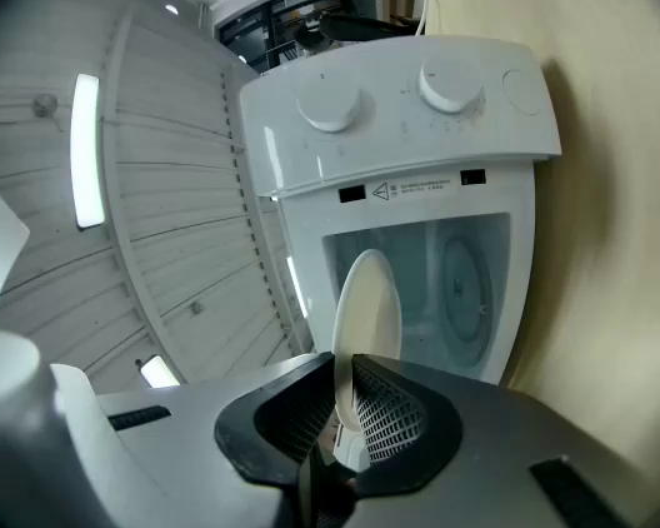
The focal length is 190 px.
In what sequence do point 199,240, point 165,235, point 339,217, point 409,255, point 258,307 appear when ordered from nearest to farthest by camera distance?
point 339,217 → point 409,255 → point 165,235 → point 199,240 → point 258,307

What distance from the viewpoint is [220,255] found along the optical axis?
2249 mm

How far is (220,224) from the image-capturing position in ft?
7.55

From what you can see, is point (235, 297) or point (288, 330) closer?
point (235, 297)

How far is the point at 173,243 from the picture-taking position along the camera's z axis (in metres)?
1.64

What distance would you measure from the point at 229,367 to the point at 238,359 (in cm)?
17.1

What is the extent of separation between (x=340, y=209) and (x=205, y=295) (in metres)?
2.33

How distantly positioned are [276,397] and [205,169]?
2.85m

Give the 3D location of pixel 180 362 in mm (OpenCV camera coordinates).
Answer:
(-1373, 895, 1379)

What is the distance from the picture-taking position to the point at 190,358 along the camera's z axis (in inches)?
63.10

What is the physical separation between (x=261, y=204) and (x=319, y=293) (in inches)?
130.91

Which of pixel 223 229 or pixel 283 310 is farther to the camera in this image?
pixel 283 310

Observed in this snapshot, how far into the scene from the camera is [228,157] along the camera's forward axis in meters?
2.45

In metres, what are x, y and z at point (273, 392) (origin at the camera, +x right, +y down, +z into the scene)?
(-0.023, 0.050, 0.065)

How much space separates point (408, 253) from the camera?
42.3 centimetres

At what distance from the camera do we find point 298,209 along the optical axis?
0.558ft

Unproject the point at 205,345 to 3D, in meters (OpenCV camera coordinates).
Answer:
(-1.387, 0.907, 1.818)

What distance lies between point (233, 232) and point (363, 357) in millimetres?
2828

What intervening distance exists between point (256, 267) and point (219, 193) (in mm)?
1227

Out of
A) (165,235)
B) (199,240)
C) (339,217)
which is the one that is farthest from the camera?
(199,240)

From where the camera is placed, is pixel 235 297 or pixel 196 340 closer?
pixel 196 340

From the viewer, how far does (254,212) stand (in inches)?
111.89

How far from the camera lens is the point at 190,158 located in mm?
1837
